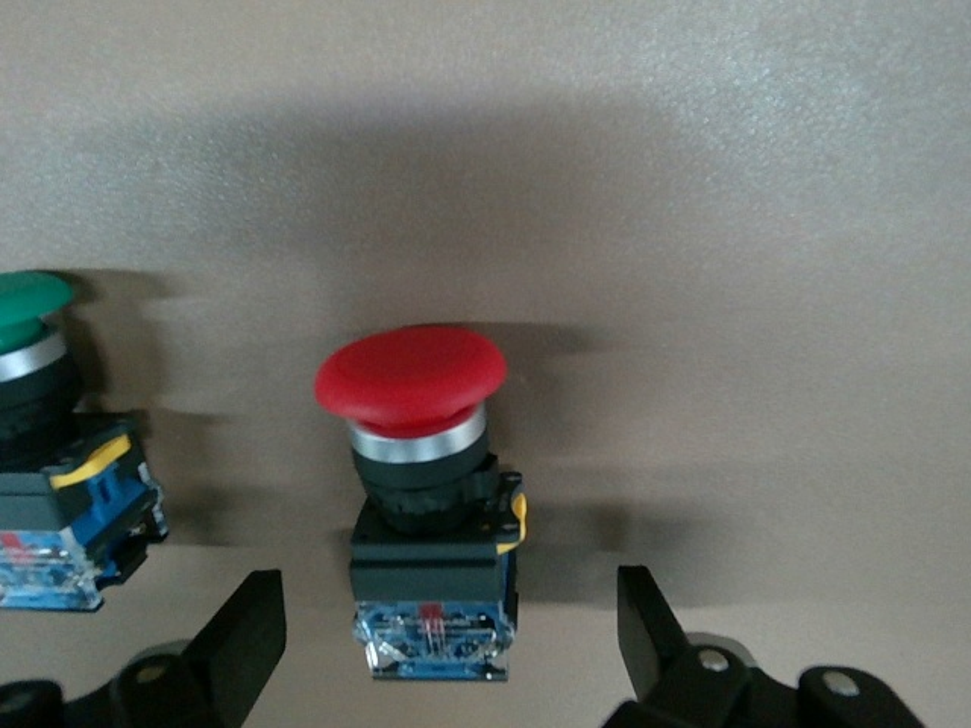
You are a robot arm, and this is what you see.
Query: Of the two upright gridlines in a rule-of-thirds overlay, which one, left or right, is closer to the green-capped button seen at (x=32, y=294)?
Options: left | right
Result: left
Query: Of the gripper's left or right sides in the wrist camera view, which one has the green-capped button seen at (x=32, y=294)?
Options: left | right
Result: left
